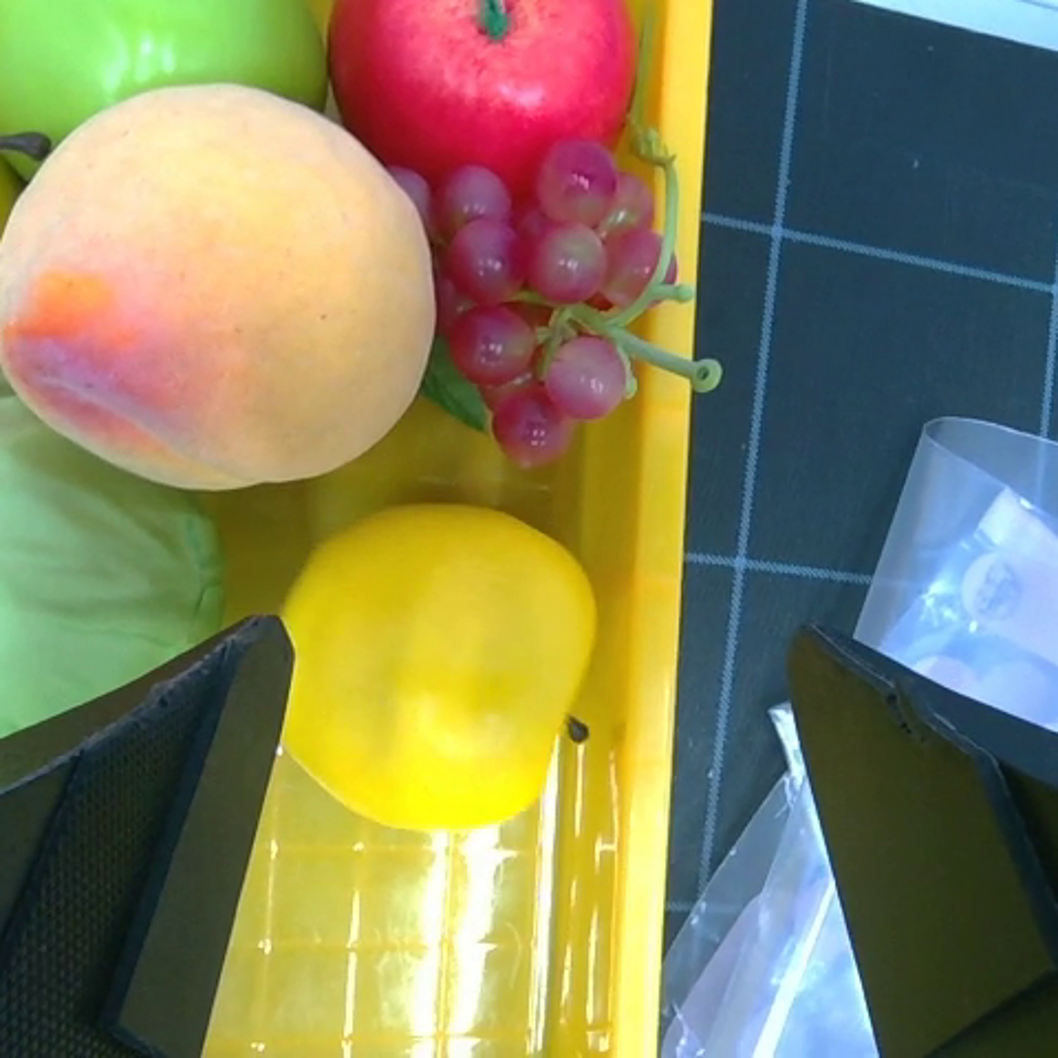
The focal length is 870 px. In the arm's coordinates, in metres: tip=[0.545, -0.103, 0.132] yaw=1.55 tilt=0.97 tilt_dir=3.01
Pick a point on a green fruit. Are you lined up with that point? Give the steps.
Green fruit: at (38, 65)
Spot straight below the gripper: (507, 631)
Offset right in the image ~ -0.095 m
Offset up in the image ~ 0.110 m
Image right, in the arm's axes = (cos(yaw), sin(yaw)) = (cos(1.55), sin(1.55)) = (0.021, 1.000)
Image up, in the arm's axes = (-sin(yaw), cos(yaw)) = (-1.000, 0.021)
Move = offset right * image right + offset up * image up = -0.095 * (0.021, 1.000) + 0.110 * (-1.000, 0.021) = (-0.112, -0.093) m
Goal = tip + move = (0.545, -0.103) + (-0.112, -0.093) = (0.433, -0.196) m
Length of the move = sqrt((-0.112)**2 + (-0.093)**2) = 0.146 m
Lined up (within 0.02 m)? 0.146 >= 0.02, so no
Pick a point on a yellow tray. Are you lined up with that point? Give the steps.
Yellow tray: at (508, 937)
Spot straight below the gripper: (507, 631)
Offset right in the image ~ 0.009 m
Offset up in the image ~ -0.092 m
Image right, in the arm's axes = (cos(yaw), sin(yaw)) = (cos(1.55), sin(1.55)) = (0.021, 1.000)
Image up, in the arm's axes = (-sin(yaw), cos(yaw)) = (-1.000, 0.021)
Move = offset right * image right + offset up * image up = 0.009 * (0.021, 1.000) + (-0.092) * (-1.000, 0.021) = (0.092, 0.007) m
Goal = tip + move = (0.545, -0.103) + (0.092, 0.007) = (0.637, -0.096) m
Length of the move = sqrt(0.092**2 + 0.007**2) = 0.092 m
Lined up (within 0.02 m)? 0.092 >= 0.02, so no
